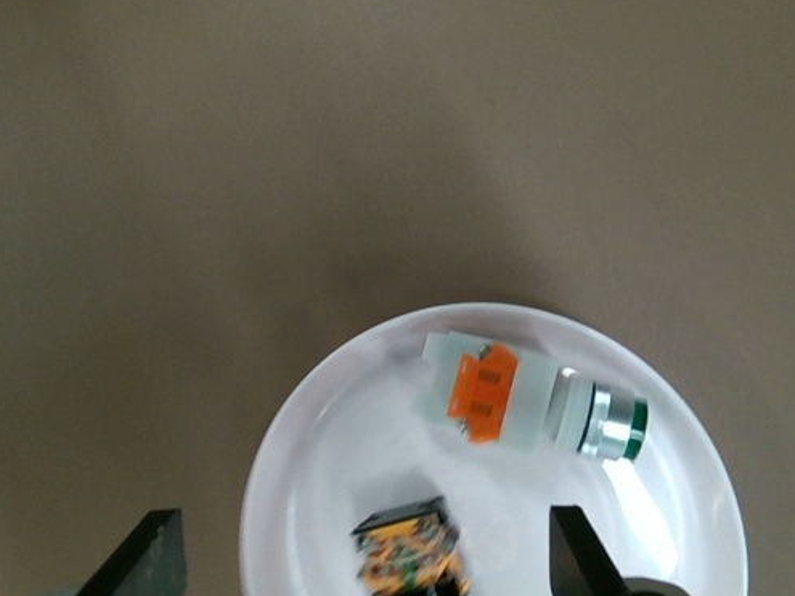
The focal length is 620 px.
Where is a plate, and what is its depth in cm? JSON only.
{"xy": [347, 450], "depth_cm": 25.2}
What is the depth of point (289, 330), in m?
0.265
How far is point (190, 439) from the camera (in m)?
0.269
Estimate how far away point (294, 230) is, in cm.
26.8
